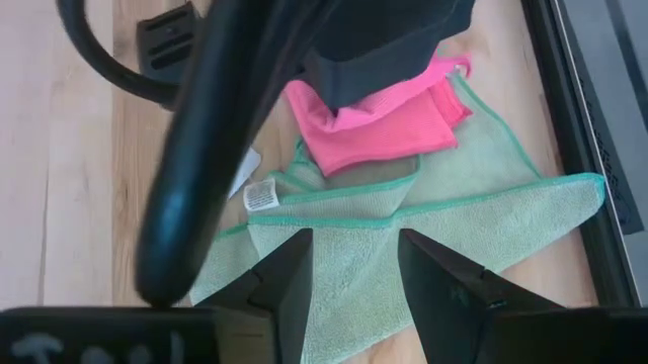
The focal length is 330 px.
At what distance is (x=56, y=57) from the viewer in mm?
262

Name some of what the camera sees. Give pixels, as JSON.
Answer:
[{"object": "green towel", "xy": [427, 230]}]

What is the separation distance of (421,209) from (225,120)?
254mm

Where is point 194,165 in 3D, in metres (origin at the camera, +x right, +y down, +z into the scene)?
(-0.018, -0.003, 0.046)

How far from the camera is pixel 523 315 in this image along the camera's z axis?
49 mm

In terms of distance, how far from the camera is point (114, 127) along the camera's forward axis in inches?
10.16

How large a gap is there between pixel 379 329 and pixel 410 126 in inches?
6.61

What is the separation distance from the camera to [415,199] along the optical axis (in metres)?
0.28

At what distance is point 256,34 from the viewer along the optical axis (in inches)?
1.75

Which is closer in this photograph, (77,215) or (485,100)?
(77,215)

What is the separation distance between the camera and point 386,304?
260 millimetres

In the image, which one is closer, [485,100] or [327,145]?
[327,145]

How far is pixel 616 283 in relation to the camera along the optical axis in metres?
0.28

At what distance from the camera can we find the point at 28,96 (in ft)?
0.83

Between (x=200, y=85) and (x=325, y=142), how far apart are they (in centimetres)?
21.1

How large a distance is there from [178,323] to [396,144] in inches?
10.01

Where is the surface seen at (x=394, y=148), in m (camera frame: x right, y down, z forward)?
(0.057, -0.030, 0.272)

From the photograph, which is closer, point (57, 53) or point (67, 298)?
point (67, 298)
